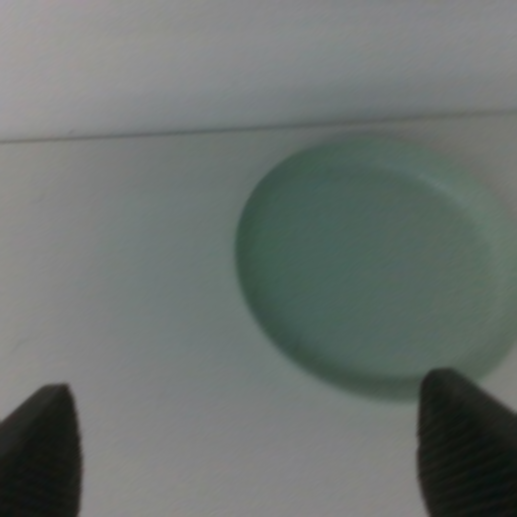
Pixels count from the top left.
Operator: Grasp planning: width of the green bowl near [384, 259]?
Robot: Roughly 7.6 in
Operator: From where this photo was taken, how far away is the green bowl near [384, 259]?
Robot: Roughly 17.2 in
